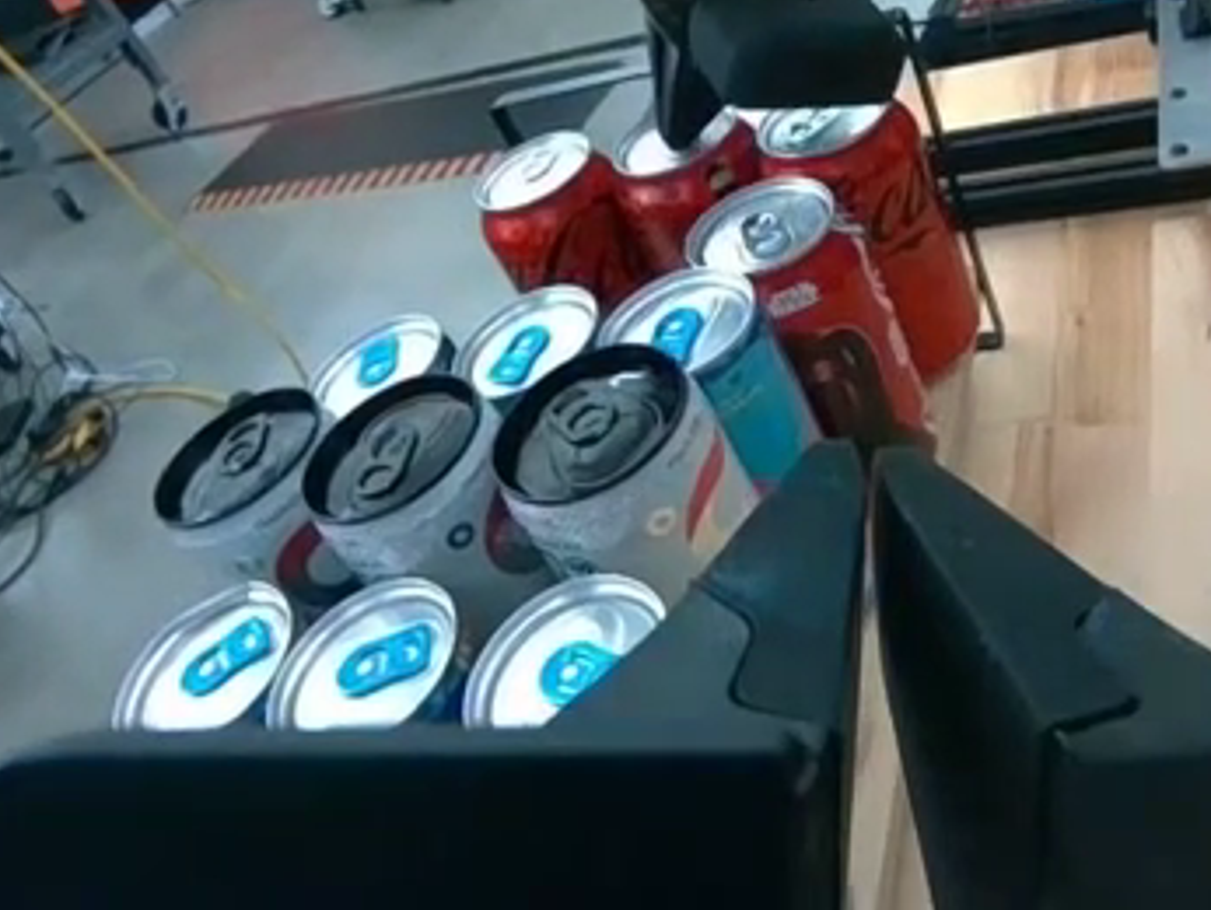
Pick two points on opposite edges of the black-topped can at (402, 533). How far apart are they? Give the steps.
Physical size ≈ 4.3 cm
Endpoints: (356, 569), (488, 470)
Size in the image = √((488 − 356)² + (569 − 470)²) = 165 px
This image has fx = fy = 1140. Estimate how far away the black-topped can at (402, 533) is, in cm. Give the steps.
Depth = focal length × physical size / size in the image = 1140 × 4.3 / 165 = 29.7 cm
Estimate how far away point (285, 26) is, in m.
4.577
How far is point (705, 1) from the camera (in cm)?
35.1
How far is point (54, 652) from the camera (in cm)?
205.3
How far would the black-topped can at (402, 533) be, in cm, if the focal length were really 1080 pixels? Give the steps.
Depth = focal length × physical size / size in the image = 1080 × 4.3 / 165 = 28.1 cm
